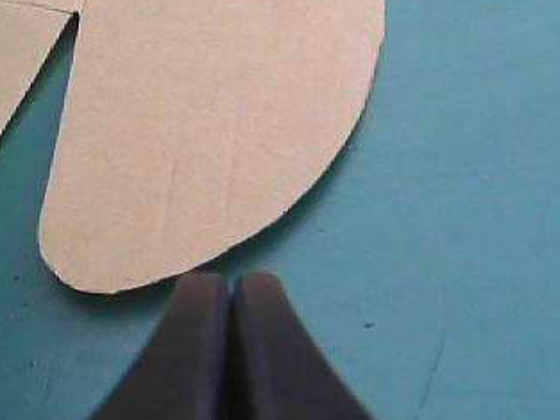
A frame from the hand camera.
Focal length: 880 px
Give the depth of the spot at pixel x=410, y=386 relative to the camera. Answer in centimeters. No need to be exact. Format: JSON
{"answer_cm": 24}
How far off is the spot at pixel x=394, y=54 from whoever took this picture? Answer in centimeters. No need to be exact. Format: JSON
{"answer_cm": 27}
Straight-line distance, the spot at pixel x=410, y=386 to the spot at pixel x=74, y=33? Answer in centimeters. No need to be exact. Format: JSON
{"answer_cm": 14}
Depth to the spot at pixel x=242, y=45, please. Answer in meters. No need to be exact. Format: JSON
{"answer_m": 0.27}
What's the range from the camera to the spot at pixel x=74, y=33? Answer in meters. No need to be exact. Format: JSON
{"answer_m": 0.27}
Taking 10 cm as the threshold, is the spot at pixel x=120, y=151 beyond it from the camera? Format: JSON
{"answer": true}
